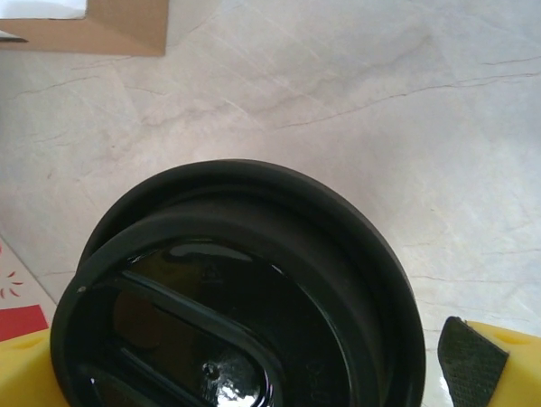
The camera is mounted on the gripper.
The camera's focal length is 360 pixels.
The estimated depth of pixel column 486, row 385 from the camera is 0.076 m.
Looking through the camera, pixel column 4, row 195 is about 0.241 m away.
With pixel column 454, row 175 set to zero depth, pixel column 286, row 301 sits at -0.103 m.
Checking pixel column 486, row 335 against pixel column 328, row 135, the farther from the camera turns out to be pixel column 328, row 135.
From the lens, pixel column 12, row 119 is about 0.231 m away.
